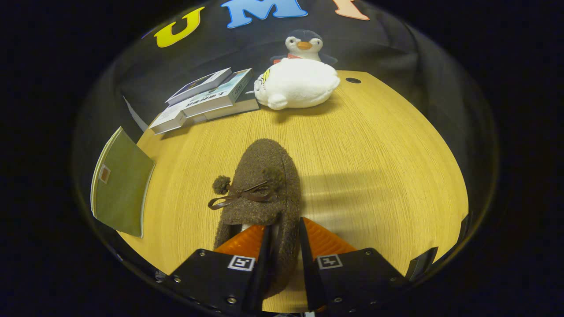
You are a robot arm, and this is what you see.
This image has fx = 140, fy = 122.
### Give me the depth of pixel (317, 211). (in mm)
It's about 176 mm away.

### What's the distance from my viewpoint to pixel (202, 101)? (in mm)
Somewhere near 292 mm.

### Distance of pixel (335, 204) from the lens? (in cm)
About 17.7 cm.

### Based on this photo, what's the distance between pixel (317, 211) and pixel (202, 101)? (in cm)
I get 37.9 cm.

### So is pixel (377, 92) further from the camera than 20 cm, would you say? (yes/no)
yes

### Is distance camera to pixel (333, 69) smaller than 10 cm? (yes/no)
no

